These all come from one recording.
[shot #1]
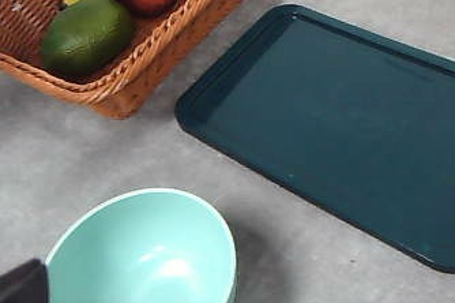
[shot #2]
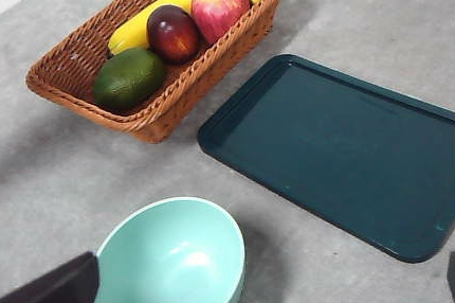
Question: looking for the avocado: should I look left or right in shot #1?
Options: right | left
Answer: left

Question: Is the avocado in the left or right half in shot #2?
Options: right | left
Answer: left

